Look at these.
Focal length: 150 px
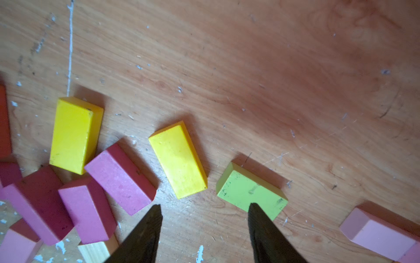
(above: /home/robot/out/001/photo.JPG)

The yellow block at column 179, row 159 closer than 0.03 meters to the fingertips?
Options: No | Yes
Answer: No
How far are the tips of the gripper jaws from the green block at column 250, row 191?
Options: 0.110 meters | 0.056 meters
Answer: 0.056 meters
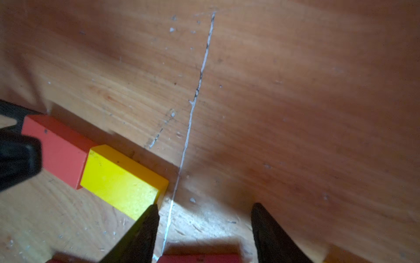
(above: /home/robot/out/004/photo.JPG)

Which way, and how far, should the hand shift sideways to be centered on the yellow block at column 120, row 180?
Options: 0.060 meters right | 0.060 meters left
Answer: 0.060 meters left
